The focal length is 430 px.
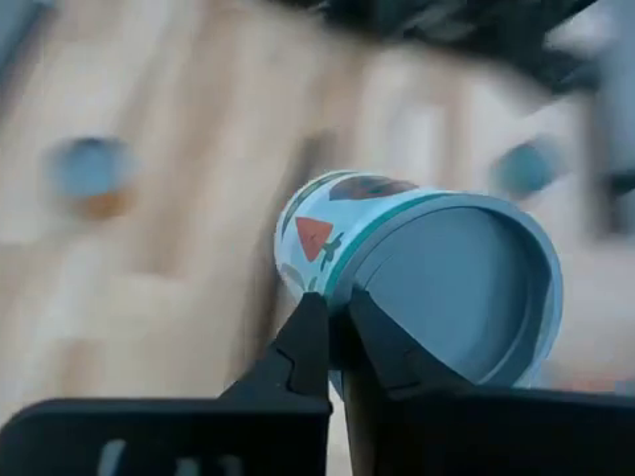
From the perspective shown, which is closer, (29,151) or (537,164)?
(29,151)

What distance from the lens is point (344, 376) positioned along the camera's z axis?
84mm

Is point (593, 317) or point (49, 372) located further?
point (593, 317)

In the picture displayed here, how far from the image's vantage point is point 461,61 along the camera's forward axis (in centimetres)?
60.1

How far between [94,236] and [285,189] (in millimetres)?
205

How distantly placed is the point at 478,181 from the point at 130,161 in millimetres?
409

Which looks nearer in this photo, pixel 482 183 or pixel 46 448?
pixel 46 448

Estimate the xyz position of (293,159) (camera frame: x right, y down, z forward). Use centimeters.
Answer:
(-2.9, -9.0, 49.1)

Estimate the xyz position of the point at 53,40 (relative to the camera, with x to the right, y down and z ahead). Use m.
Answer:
(-0.308, -0.231, 0.471)

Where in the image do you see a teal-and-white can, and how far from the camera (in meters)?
(422, 270), 0.118 meters

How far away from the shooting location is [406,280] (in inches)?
4.60

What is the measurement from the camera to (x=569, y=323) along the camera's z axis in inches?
19.82

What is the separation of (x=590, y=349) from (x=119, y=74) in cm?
62.0

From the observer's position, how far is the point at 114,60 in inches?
18.94

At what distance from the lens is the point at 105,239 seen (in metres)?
0.41

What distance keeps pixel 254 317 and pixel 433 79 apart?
0.39 meters

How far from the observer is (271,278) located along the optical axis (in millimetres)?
438

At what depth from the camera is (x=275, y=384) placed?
6.1 cm
